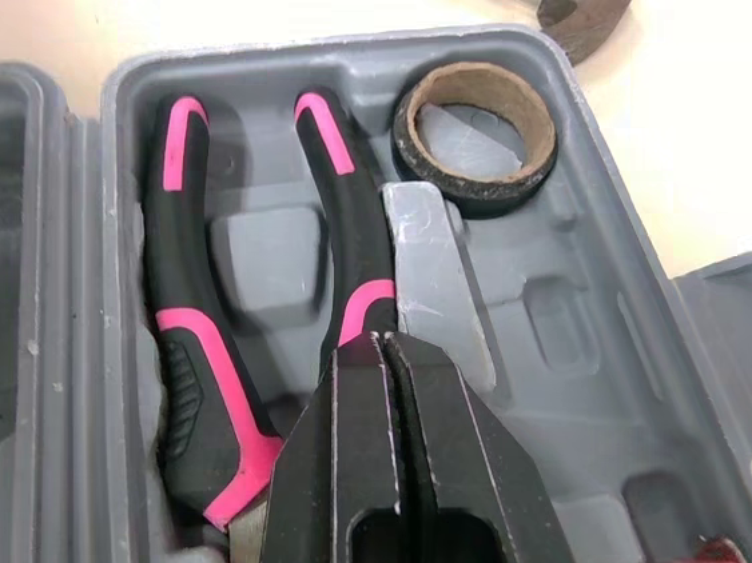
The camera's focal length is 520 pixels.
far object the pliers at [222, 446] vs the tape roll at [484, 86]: tape roll
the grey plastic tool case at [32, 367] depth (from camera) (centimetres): 8.9
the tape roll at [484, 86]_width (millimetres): 37
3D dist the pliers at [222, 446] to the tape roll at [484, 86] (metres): 0.103
